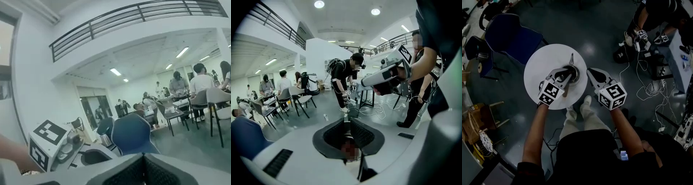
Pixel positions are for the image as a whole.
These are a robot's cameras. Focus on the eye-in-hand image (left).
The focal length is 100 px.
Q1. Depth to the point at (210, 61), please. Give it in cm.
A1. About 477.7 centimetres

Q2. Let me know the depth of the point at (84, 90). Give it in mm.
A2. About 5163 millimetres

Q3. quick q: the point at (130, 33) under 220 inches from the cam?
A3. Yes

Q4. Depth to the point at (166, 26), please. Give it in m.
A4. About 2.161 metres

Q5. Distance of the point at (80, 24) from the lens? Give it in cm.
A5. About 305.4 centimetres

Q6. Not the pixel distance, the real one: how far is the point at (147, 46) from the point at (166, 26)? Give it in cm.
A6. About 114.3 centimetres

